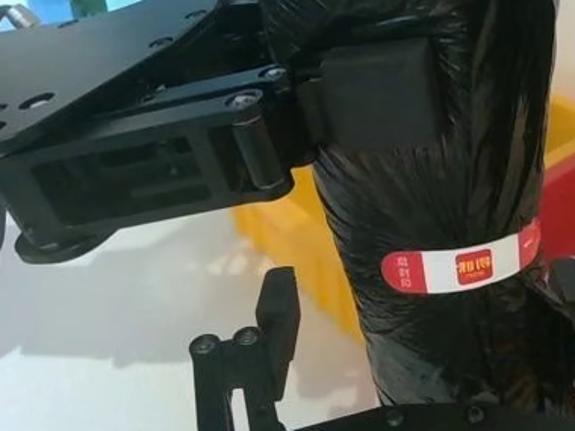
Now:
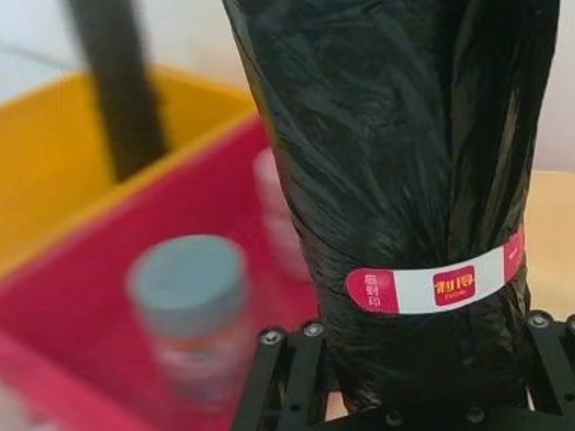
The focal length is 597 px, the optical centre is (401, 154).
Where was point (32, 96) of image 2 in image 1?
hidden
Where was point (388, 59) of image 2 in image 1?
moved
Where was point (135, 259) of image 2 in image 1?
hidden
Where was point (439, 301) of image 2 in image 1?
moved
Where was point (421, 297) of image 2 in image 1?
moved
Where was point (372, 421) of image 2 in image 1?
on the gripper
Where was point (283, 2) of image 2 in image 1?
on the gripper
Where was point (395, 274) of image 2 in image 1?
moved
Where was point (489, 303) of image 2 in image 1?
on the gripper
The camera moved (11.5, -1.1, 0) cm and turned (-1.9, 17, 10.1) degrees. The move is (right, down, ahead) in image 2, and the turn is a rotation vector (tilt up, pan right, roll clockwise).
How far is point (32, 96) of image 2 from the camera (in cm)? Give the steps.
In image 1: hidden, so can't triangulate
Depth ≈ 44.4 cm
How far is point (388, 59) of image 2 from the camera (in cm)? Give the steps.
In image 1: it moved, so can't triangulate
Depth ≈ 8.4 cm
